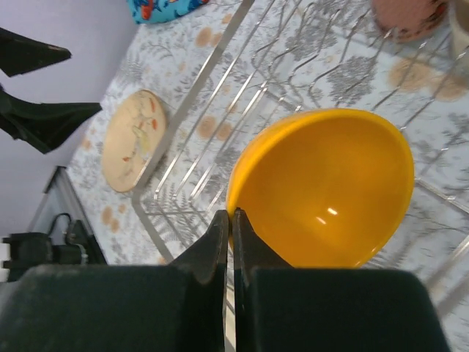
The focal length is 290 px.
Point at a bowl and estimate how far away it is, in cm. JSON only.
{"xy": [321, 183], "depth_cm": 18.6}
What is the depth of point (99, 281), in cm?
3.3
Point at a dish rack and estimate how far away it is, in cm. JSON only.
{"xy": [287, 56], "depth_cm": 40.3}
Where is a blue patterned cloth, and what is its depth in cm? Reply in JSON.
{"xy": [147, 11], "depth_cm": 58.4}
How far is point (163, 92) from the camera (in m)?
0.564
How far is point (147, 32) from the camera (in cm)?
64.9
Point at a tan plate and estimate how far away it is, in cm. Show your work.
Location: (137, 125)
Opposite edges: (106, 180), (155, 96)
Apparent span = √((155 - 106)² + (180 - 96)²) = 97 px
True span ≈ 19.6 cm
Distance = focal length × true span / apparent span = 290 × 19.6 / 97 = 58.6 cm
